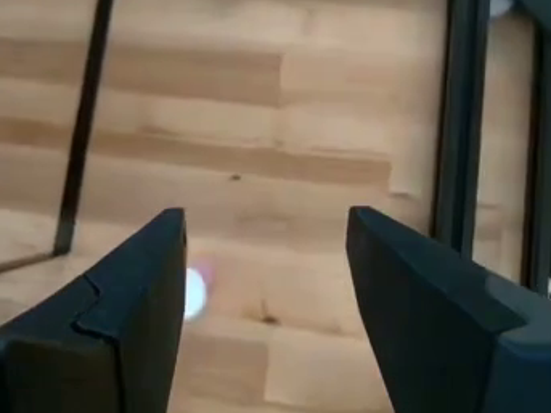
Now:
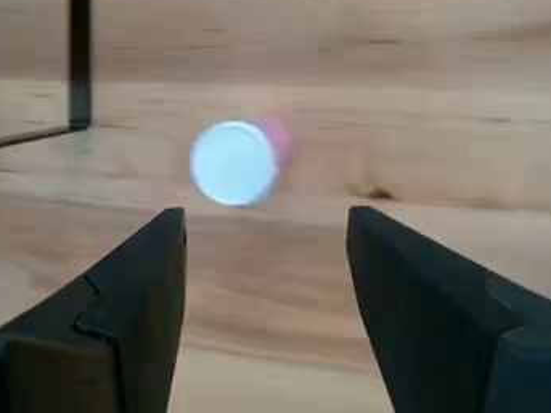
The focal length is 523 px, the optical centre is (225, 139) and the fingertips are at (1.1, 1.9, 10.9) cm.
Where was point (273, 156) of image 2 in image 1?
[209, 291]
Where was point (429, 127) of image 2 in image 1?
[303, 277]
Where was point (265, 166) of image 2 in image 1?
[204, 297]
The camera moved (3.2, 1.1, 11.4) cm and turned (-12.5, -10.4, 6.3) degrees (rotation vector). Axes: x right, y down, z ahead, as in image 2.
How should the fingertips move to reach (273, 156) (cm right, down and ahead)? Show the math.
Match in image 1: (209, 291)
Lens distortion: small
Corrected for the turn = (209, 291) rotated by (12.5, 10.4, -6.3) degrees = (314, 170)
Disparity in x = 314 - 273 = 41 px
Pixels from centre = 314 - 225 = 89 px
Depth = (focal length · move right - pixels from centre · move ahead) / disparity = (523 · 3.2 - 89 · 11.4) / 41 = (1673.6 - 1014.6) / 41 = 659 / 41 = 16.1 cm
Right of the camera = (x - centre x) · depth / focal length = (273 - 225) · 16.1 / 523 = 1.5 cm
Down from the camera = (y - centre y) · depth / focal length = (156 - 139) · 16.1 / 523 = 0.5 cm
From the fingertips = (right, down, depth) - fingertips = (1.5, 0.5, 16.1) - (1.1, 1.9, 10.9) = (0.4, -1.4, 5.2) cm
Between the fingers? no
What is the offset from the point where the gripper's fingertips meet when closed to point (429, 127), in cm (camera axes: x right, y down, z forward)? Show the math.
Match in image 1: (303, 277)
Lens distortion: small
Corrected for the turn = (303, 277) rotated by (12.5, 10.4, -6.3) degrees = (409, 149)
Disparity in y = 149 - 127 = 22 px
Pixels from centre = 149 - 139 = 10 px
Depth = (focal length · move down - pixels from centre · move ahead) / disparity = (523 · 1.1 - 10 · 11.4) / 22 = (575.3 - 114) / 22 = 461.3 / 22 = 21.0 cm
Right of the camera = (x - centre x) · depth / focal length = (429 - 225) · 21.0 / 523 = 8.2 cm
Down from the camera = (y - centre y) · depth / focal length = (127 - 139) · 21.0 / 523 = -0.5 cm
From the fingertips = (right, down, depth) - fingertips = (8.2, -0.5, 21.0) - (1.1, 1.9, 10.9) = (7.1, -2.4, 10.1) cm
Between the fingers? no
